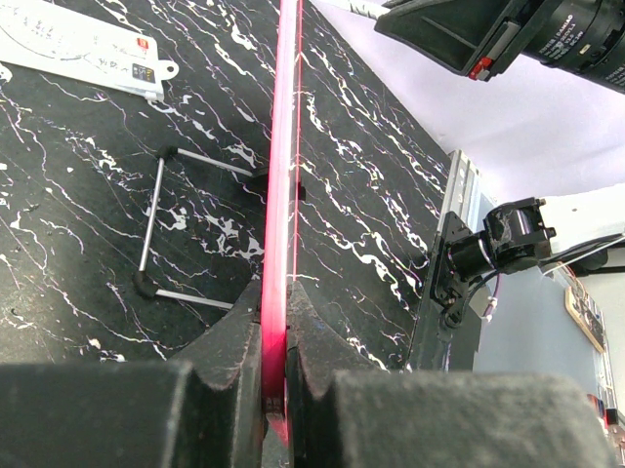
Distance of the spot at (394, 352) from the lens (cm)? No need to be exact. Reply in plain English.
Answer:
The camera is separated from the spot at (394, 352) by 51 centimeters.
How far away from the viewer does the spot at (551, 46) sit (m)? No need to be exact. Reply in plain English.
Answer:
The spot at (551, 46) appears at a camera distance of 0.32 meters.
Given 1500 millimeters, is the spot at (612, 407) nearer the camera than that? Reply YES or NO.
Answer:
YES.
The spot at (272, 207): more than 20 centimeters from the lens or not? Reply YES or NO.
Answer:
NO.
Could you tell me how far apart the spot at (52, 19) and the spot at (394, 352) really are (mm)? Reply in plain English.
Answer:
Between the spot at (52, 19) and the spot at (394, 352), the distance is 506 millimeters.
